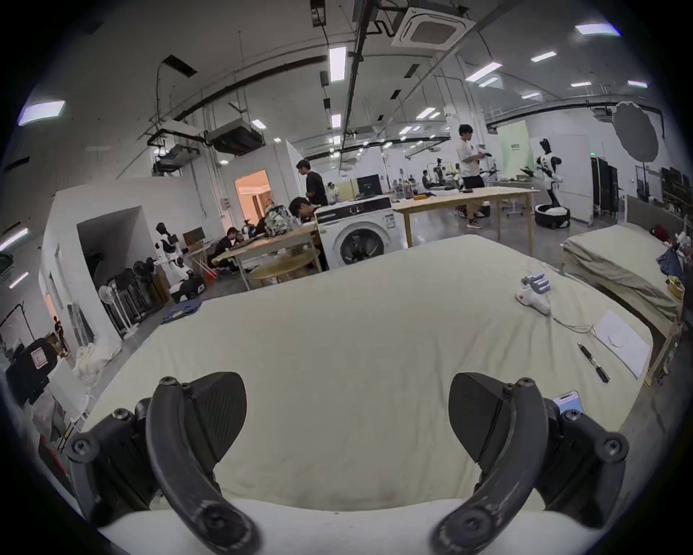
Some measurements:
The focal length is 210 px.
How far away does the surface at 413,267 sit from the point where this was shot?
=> Roughly 88.1 centimetres
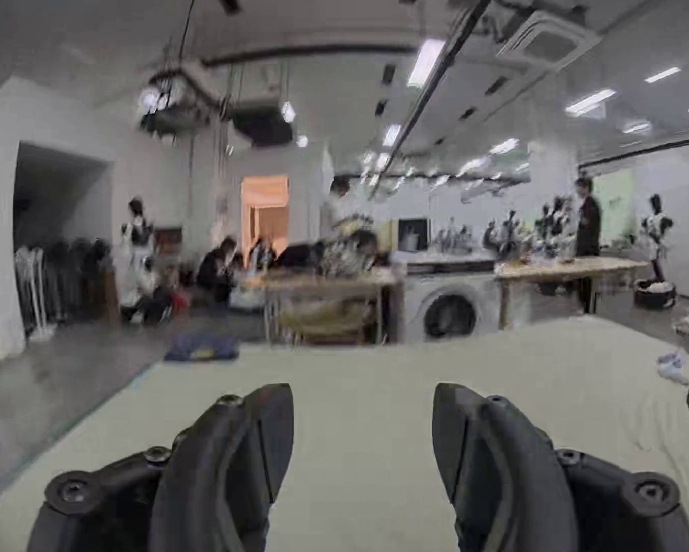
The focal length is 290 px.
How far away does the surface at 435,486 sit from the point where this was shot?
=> Roughly 43.9 centimetres
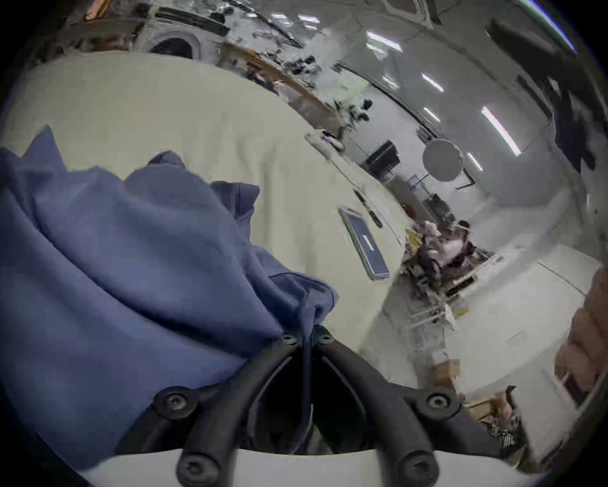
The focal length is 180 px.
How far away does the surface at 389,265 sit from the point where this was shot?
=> Roughly 38.6 centimetres
